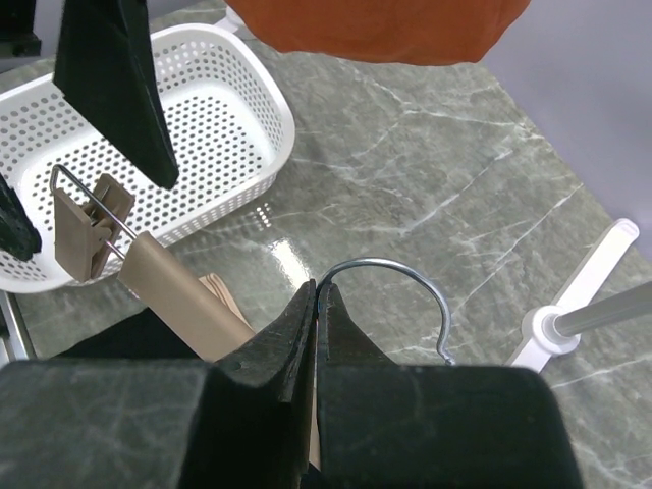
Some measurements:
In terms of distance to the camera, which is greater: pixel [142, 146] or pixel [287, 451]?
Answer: pixel [142, 146]
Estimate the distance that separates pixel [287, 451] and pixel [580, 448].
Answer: 51.1 cm
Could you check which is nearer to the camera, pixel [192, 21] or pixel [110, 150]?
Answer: pixel [110, 150]
